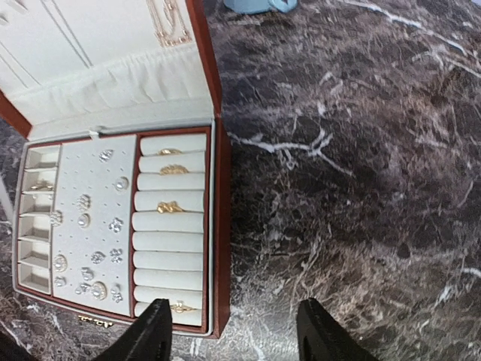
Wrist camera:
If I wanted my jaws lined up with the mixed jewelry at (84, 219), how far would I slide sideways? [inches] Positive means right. -5.0
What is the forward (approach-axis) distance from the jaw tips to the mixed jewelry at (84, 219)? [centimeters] 9.6
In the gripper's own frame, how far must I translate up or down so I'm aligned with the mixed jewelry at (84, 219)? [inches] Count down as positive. 1.0
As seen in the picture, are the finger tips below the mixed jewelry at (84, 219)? yes
